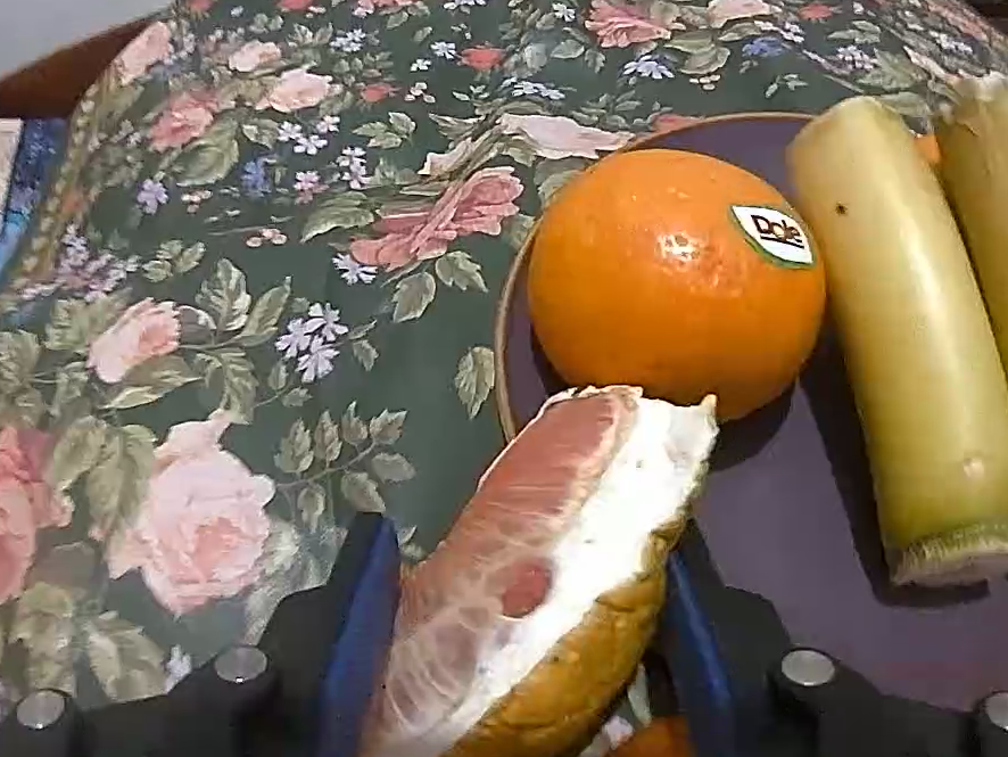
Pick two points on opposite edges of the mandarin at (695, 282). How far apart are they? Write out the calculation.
Actual span ≈ 6.3 cm
Opposite edges: (532, 245), (821, 311)
Apparent span = sqrt((821 - 532)^2 + (311 - 245)^2) = 296 px
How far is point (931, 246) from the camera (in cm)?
12.8
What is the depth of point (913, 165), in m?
0.135
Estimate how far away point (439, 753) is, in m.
0.083
